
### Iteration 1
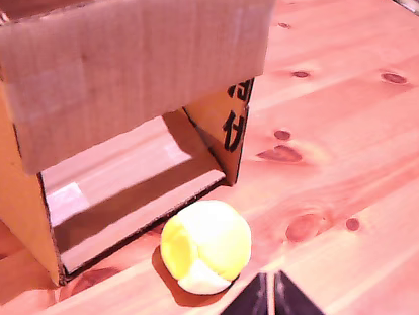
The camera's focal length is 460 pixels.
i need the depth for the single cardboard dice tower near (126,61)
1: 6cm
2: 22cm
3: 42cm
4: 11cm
2
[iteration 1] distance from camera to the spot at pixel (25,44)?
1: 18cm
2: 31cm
1
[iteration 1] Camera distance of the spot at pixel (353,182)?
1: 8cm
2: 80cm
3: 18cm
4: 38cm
4

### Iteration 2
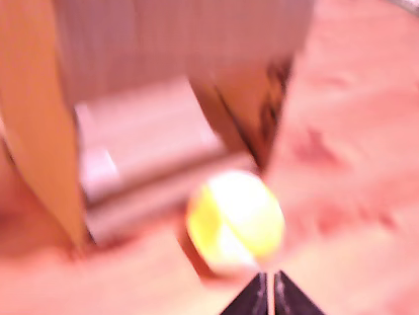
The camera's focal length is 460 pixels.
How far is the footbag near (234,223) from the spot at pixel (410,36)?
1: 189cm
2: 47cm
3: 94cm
2

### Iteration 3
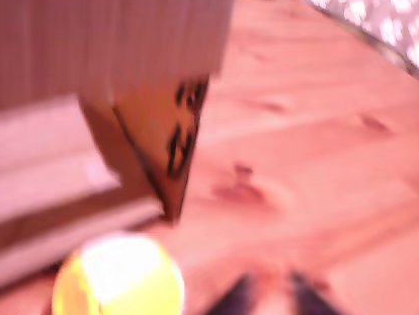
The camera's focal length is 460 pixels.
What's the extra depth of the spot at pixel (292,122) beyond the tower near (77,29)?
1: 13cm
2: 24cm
2
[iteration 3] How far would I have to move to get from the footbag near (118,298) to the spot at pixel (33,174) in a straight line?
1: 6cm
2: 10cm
2
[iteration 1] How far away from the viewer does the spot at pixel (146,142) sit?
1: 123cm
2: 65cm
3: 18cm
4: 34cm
4
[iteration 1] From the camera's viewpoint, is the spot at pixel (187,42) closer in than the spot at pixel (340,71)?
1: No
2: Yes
2
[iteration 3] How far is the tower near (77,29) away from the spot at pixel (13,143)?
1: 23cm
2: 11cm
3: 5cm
2
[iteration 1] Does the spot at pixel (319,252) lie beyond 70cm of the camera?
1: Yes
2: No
2
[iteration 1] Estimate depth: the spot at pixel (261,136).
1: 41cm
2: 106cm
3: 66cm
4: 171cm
1
